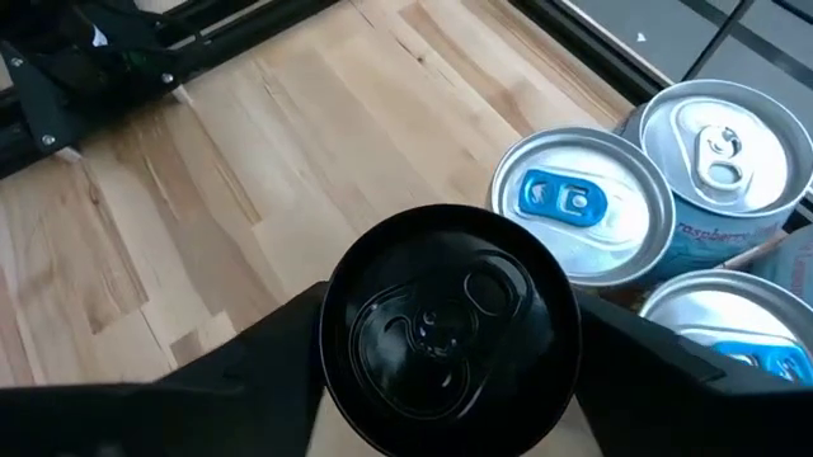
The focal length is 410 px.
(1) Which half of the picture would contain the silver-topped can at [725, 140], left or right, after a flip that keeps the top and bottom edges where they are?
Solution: Left.
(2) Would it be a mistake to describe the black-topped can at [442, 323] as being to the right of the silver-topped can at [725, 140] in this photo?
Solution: Yes.
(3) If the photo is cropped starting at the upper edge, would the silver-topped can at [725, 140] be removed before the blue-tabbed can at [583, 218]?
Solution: Yes.
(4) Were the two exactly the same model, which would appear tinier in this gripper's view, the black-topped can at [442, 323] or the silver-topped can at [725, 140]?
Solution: The silver-topped can.
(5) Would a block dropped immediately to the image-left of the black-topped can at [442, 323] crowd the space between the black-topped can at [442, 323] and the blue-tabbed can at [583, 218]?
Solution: No.
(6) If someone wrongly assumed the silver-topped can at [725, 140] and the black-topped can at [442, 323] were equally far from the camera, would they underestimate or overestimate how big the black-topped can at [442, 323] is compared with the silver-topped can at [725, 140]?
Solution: Overestimate.
